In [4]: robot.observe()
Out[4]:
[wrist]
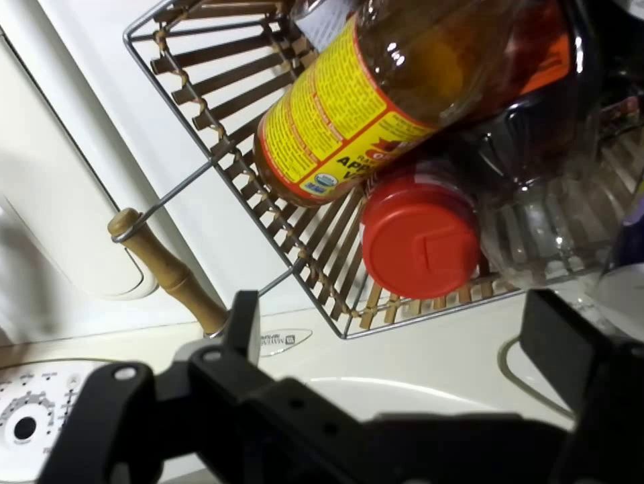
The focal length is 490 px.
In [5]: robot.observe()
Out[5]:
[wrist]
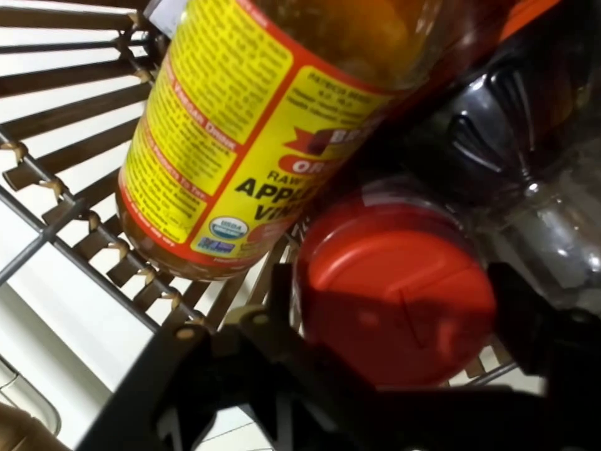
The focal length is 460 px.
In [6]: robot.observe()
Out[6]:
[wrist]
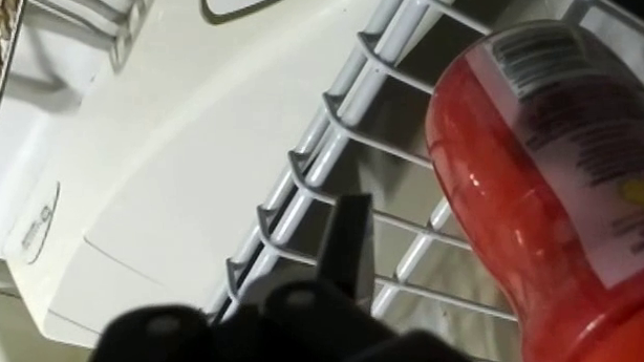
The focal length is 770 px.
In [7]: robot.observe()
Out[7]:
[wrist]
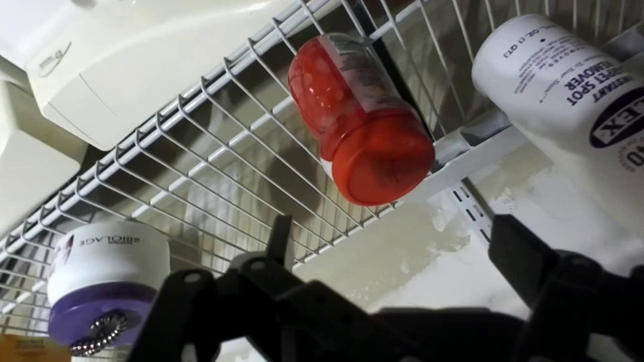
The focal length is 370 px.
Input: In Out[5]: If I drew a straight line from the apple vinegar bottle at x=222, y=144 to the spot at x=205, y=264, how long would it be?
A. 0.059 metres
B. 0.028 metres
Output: A.
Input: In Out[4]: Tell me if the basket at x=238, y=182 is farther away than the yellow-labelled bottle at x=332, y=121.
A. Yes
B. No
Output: A.
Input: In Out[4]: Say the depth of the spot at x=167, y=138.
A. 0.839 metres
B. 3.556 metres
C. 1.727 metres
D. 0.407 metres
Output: D.
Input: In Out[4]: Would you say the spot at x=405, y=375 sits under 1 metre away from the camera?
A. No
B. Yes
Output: B.
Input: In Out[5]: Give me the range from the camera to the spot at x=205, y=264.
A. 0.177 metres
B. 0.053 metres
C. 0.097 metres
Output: A.
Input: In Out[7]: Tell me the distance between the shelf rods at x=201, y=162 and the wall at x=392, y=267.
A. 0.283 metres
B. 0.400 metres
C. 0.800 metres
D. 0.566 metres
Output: A.
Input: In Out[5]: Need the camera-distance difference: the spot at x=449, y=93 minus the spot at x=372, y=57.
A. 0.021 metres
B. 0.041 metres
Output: B.
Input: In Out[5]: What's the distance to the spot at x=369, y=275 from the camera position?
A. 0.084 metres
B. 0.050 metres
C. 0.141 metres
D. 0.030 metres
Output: C.
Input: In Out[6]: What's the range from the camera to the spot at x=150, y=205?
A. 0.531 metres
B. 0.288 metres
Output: A.
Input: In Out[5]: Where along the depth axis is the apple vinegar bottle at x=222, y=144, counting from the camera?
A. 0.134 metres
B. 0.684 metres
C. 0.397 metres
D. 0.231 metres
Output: A.
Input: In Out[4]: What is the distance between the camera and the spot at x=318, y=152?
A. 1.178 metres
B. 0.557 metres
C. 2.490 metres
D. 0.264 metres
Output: D.
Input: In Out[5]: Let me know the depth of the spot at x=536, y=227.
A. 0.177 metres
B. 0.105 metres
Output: A.
